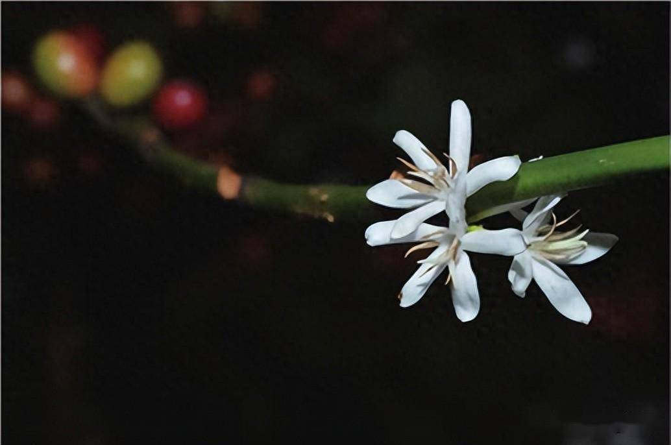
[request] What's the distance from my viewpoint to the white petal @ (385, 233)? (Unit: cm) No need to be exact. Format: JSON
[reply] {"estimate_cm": 20}
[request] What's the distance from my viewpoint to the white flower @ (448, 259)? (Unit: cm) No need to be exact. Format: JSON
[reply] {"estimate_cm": 20}
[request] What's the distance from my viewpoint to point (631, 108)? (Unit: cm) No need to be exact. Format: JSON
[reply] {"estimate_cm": 33}
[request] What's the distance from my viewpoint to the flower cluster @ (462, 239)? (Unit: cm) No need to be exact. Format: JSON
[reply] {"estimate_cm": 20}
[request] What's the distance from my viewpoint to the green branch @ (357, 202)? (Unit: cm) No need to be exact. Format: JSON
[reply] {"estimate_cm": 23}
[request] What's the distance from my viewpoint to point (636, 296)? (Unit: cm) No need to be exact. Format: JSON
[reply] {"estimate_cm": 33}
